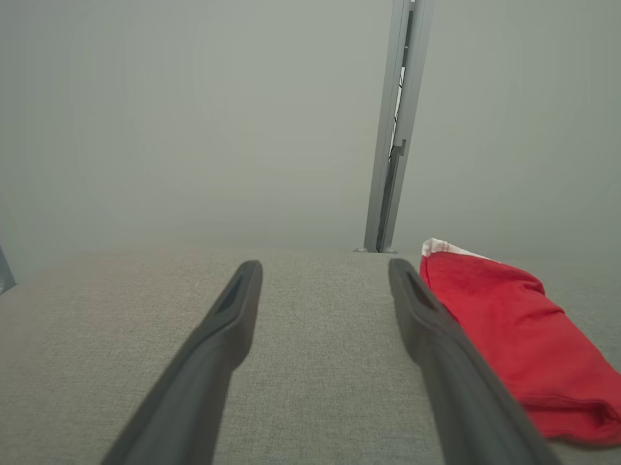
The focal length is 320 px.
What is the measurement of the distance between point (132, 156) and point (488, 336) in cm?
72.5

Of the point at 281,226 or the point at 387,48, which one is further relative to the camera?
the point at 281,226

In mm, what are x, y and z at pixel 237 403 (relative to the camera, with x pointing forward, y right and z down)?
(224, -52, 123)

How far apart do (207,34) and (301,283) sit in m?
0.52

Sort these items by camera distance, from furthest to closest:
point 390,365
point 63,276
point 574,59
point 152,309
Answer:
point 574,59 > point 63,276 > point 152,309 > point 390,365

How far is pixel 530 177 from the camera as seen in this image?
2.233 feet

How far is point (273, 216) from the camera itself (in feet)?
2.40

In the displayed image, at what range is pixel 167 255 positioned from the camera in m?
0.45

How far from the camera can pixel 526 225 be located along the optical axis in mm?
719

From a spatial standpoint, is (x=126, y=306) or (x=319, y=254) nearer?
(x=126, y=306)

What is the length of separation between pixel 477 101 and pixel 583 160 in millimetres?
286

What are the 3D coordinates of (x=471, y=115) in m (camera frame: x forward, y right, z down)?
(0.646, 0.334, -0.244)

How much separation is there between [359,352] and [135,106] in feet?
2.14

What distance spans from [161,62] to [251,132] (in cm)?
20.4

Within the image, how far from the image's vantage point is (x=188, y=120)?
0.66 m

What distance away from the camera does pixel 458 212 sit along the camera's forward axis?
719mm

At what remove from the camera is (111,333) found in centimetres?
29.1

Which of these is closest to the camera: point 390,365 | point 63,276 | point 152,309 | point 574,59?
point 390,365

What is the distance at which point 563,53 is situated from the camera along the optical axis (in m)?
0.59

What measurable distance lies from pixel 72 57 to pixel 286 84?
1.329 feet

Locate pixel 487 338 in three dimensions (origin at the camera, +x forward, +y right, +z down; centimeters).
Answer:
(24.0, 14.1, 8.5)

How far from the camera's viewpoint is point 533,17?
57.2 centimetres

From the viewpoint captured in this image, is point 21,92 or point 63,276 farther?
point 21,92
